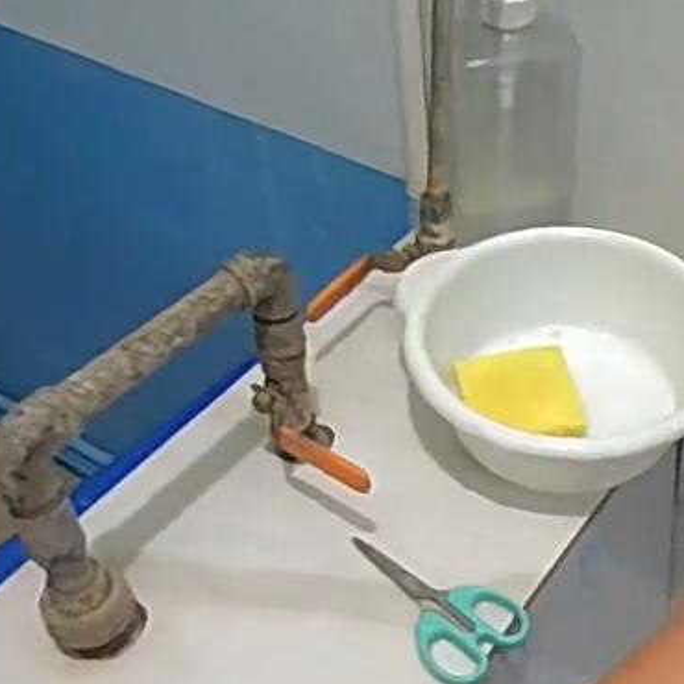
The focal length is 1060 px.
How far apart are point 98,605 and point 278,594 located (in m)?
0.149

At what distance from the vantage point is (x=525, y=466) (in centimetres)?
66.6

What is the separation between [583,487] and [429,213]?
211 mm

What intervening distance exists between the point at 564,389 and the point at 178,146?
1.975 ft

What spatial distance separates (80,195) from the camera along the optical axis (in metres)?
1.801

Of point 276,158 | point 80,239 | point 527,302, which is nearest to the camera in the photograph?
point 527,302

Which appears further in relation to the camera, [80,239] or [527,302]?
[80,239]

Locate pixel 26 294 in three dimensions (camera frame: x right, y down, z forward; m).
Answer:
(-0.522, -0.077, 1.927)

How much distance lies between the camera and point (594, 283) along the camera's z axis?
27.35 inches

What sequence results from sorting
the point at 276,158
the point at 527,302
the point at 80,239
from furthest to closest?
1. the point at 80,239
2. the point at 276,158
3. the point at 527,302

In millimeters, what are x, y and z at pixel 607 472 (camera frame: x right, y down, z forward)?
(169, 83, 656)

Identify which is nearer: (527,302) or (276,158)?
(527,302)

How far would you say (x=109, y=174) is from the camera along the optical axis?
5.746ft

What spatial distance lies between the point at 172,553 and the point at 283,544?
7.2cm

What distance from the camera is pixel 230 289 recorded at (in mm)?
589

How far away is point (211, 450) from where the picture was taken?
0.731 metres

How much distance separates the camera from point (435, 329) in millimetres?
711

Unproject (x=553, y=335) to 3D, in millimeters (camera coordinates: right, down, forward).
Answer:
(152, -5, 749)

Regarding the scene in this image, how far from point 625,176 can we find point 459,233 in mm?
126

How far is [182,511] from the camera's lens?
70.0cm

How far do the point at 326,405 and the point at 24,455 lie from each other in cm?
26.3

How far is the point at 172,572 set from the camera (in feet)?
2.211
